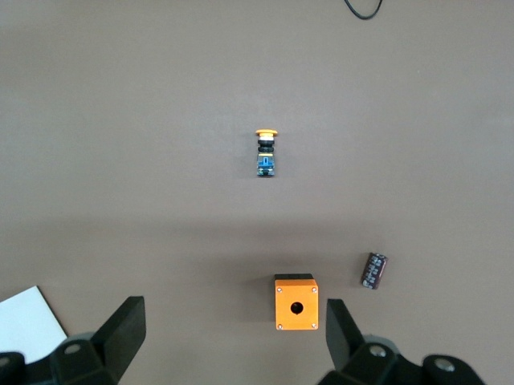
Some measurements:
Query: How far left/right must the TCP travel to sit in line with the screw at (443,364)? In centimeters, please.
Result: right 6.7 centimeters
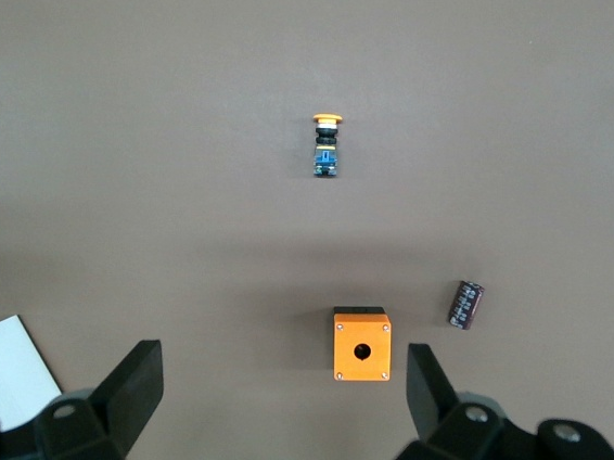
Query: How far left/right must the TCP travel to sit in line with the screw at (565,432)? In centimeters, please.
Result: right 6.7 centimeters
